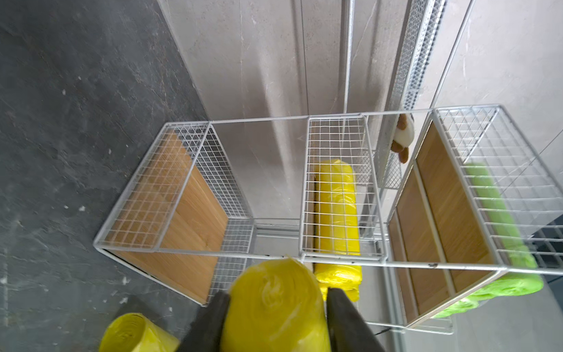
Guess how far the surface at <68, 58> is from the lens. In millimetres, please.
The surface at <68, 58> sits about 234mm away.

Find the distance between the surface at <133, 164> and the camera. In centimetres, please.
Roughly 31.6cm from the viewpoint.

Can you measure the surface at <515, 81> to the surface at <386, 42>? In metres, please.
It comes to 0.240m.

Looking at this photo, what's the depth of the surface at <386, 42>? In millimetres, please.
398mm from the camera.

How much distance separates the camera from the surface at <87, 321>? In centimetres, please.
Depth: 25.5cm.

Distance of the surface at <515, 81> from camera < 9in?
no

